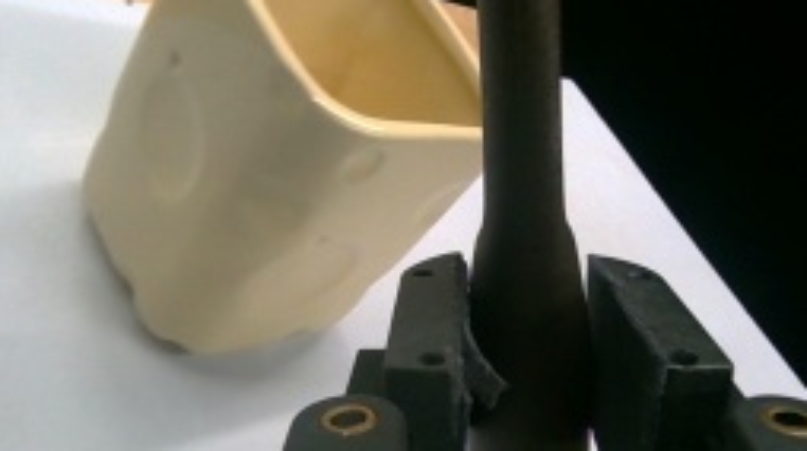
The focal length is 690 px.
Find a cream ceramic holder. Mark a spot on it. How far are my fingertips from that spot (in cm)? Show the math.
Where the fingertips would meet: pixel (516, 317), depth ≈ 11.2 cm
Cream ceramic holder: pixel (287, 154), depth ≈ 15.7 cm
Ahead = object depth - fingertip depth = 15.7 - 11.2 = 4.5 cm
Right of the fingertips ≈ -4.8 cm
Down from the fingertips ≈ -3.7 cm
Total distance = √(ahead² + right² + down²) = √(4.5² + (-4.8)² + (-3.7)²) = 7.5 cm
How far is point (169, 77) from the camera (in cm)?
17.6
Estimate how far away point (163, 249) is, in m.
0.19
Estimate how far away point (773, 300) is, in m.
1.16
